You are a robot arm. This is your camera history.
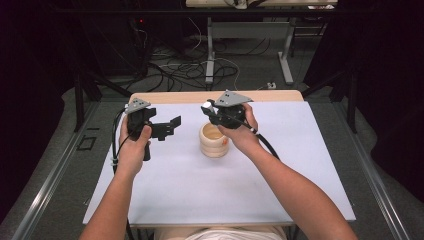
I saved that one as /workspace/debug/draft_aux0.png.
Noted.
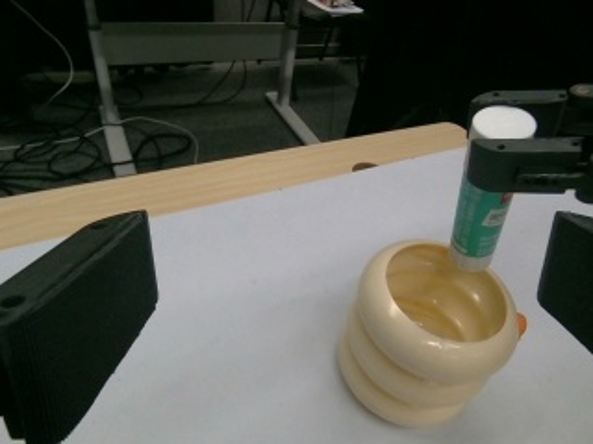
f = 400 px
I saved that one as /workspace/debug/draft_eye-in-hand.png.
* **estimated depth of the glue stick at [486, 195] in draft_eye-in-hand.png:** 17 centimeters
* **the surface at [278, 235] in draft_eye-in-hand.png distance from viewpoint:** 40 centimeters
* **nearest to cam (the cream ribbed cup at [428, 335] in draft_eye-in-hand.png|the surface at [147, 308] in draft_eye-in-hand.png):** The surface at [147, 308] in draft_eye-in-hand.png
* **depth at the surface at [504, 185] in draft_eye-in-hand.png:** 16 centimeters
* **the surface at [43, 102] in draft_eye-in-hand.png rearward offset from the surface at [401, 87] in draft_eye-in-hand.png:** 29 centimeters
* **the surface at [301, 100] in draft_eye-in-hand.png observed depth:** 198 centimeters
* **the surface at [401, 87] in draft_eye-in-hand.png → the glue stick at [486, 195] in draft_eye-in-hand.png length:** 131 centimeters
